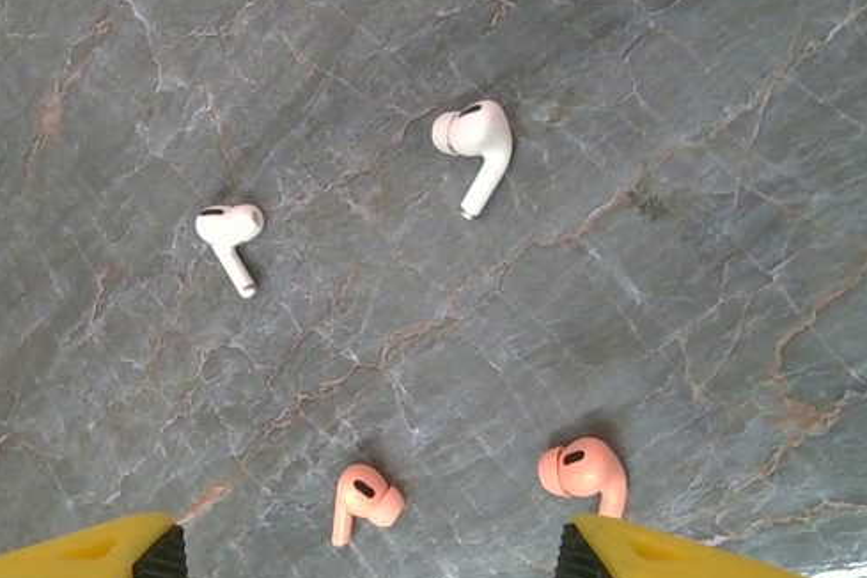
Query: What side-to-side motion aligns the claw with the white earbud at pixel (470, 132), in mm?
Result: The left/right gap between the gripper fingers and the white earbud at pixel (470, 132) measures 28 mm right.
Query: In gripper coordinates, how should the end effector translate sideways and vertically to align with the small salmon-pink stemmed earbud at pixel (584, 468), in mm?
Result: Aligning the claw with the small salmon-pink stemmed earbud at pixel (584, 468) in the gripper frame takes 56 mm right and 51 mm down.
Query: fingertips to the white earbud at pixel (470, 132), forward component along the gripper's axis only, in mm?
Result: Along where the gripper points, the separation between its tips and the white earbud at pixel (470, 132) is 121 mm.
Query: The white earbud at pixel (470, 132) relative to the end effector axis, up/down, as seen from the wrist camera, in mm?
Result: In the eye-in-hand camera, the up/down gap between the gripper's aim and the white earbud at pixel (470, 132) is 27 mm up.
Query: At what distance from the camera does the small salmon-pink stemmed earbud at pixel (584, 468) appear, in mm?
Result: The distance from the camera to the small salmon-pink stemmed earbud at pixel (584, 468) comes out to 182 mm.
